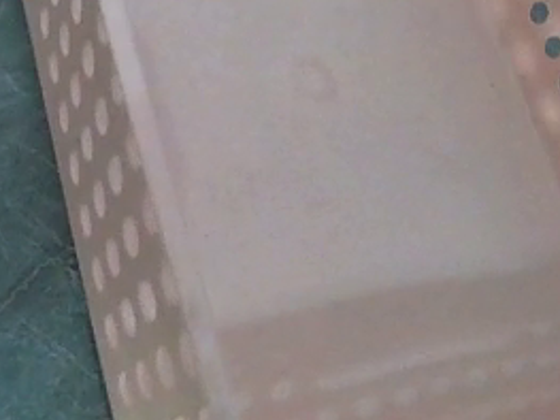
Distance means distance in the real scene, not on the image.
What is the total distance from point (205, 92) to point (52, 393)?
0.11 m

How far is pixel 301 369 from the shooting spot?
0.25 metres

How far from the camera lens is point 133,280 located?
0.18 meters

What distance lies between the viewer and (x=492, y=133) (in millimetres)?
323

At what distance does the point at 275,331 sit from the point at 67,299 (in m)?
0.06

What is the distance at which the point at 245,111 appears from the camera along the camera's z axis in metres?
0.27

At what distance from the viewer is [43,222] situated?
228mm

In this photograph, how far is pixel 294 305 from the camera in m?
0.26

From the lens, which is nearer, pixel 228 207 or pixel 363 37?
pixel 228 207

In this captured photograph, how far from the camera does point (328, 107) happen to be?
0.29 m

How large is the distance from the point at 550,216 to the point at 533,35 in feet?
0.23

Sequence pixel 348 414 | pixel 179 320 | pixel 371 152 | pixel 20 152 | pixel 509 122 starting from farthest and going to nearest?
pixel 509 122
pixel 371 152
pixel 348 414
pixel 20 152
pixel 179 320

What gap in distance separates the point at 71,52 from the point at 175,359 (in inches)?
3.31

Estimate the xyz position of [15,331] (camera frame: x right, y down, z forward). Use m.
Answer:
(-0.069, 0.032, 0.215)

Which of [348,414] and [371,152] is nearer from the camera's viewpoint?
[348,414]

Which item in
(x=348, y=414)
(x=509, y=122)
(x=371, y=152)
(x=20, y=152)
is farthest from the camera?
(x=509, y=122)

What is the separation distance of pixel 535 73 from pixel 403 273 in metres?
0.11

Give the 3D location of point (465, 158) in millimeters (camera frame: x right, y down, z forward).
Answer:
(66, -19, 312)

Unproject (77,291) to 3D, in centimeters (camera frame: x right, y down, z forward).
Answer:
(-5.6, 2.2, 22.6)

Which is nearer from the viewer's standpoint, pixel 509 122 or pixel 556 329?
pixel 556 329

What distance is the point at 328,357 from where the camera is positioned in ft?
0.85

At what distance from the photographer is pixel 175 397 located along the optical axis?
0.17 metres

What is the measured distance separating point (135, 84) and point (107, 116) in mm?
25
